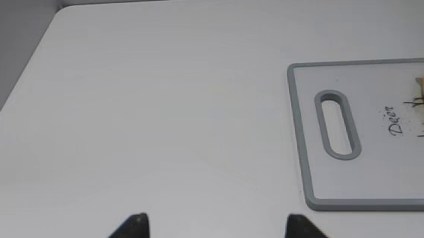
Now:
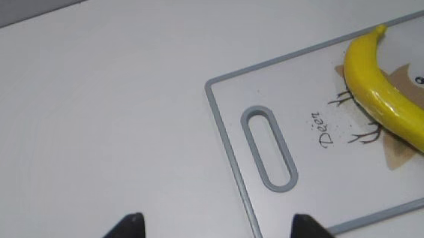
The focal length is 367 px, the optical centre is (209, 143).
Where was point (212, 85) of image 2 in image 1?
[295, 68]
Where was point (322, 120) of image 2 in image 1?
[395, 114]
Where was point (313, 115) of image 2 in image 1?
[386, 108]
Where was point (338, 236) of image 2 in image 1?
[392, 211]
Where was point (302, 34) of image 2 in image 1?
[387, 51]
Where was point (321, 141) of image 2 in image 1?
[391, 129]
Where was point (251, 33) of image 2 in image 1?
[340, 42]
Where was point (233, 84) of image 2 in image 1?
[313, 71]
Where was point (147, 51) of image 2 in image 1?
[243, 37]
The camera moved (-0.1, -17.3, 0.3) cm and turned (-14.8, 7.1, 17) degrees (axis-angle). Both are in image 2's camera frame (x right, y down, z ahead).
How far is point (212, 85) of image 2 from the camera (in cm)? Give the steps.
In image 1: (295, 68)
Lens distortion: small
With the camera's turn undone = (295, 68) rotated by (14.8, -7.1, -17) degrees = (212, -53)
Disparity in y = -53 − 85 = -138 px
Pixels from centre = -53 − 143 = -196 px
Depth = (focal length × move down − pixels from centre × move ahead) ÷ disparity = (367 × (-17.3) − (-196) × 0.3) ÷ (-138) = (-6349.1 − (-58.8)) ÷ (-138) = -6290.3 ÷ (-138) = 45.6 cm
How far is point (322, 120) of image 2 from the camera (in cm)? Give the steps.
In image 1: (395, 114)
Lens distortion: small
With the camera's turn undone = (395, 114) rotated by (14.8, -7.1, -17) degrees = (322, -29)
Disparity in y = -29 − 120 = -149 px
Pixels from centre = -29 − 143 = -172 px
Depth = (focal length × move down − pixels from centre × move ahead) ÷ disparity = (367 × (-17.3) − (-172) × 0.3) ÷ (-149) = (-6349.1 − (-51.6)) ÷ (-149) = -6297.5 ÷ (-149) = 42.3 cm
